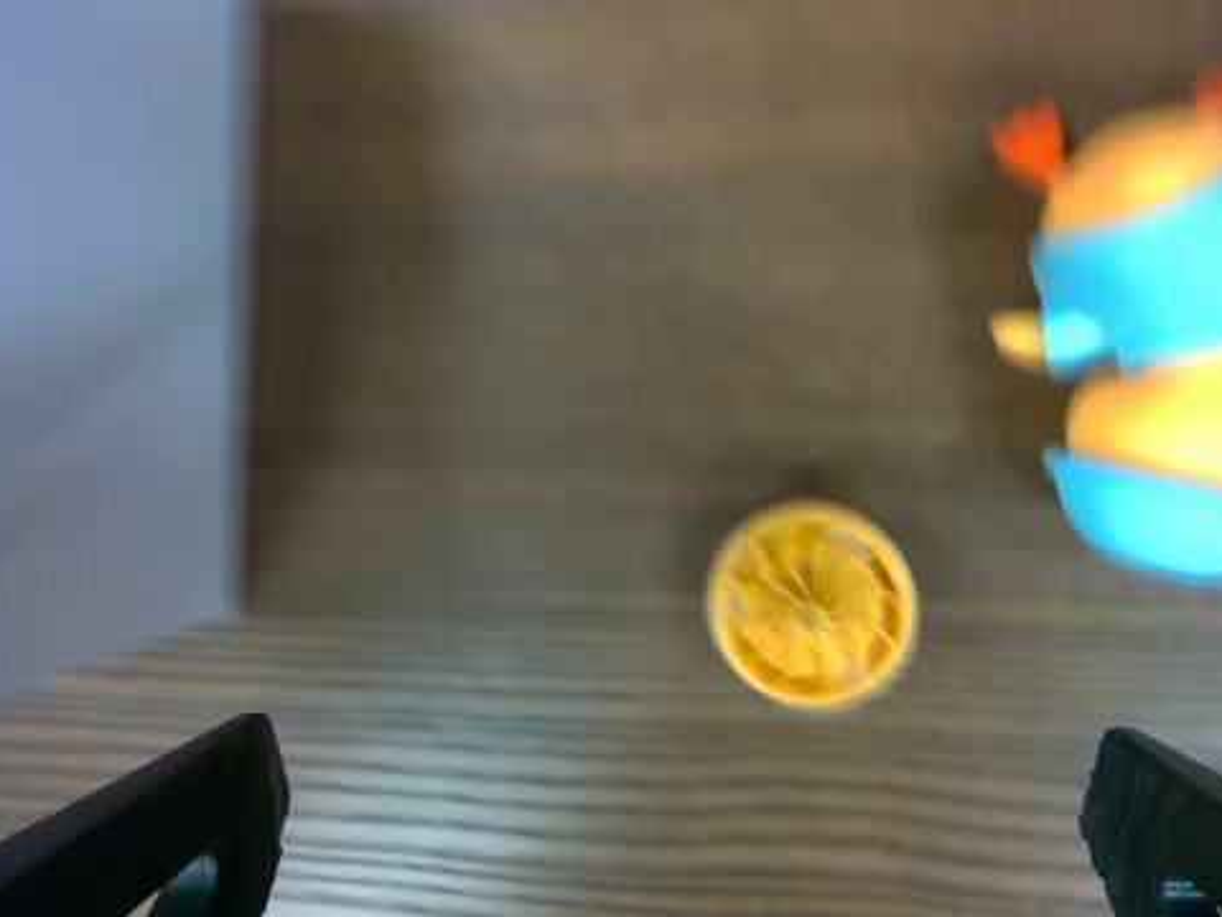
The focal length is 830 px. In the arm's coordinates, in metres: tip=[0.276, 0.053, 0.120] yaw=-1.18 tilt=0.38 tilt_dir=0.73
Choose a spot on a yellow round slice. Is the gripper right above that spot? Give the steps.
Yellow round slice: pixel (813, 589)
Spot straight below the gripper: (760, 564)
Error right in the image: about 0.013 m
Error up in the image: about -0.005 m
Image right, in the arm's axes = (cos(yaw), sin(yaw)) = (cos(-1.18), sin(-1.18)) = (0.381, -0.925)
Image up, in the arm's axes = (-sin(yaw), cos(yaw)) = (0.925, 0.381)
Move = error right * image right + error up * image up = 0.013 * (0.381, -0.925) + (-0.005) * (0.925, 0.381) = (0.000, -0.014) m
New position = tip + move = (0.276, 0.053) + (0.000, -0.014) = (0.276, 0.039) m
Distance to move = sqrt(0.000^2 + (-0.014)^2) = 0.014 m
Lined up (within 0.02 m)? 0.014 < 0.02, so yes
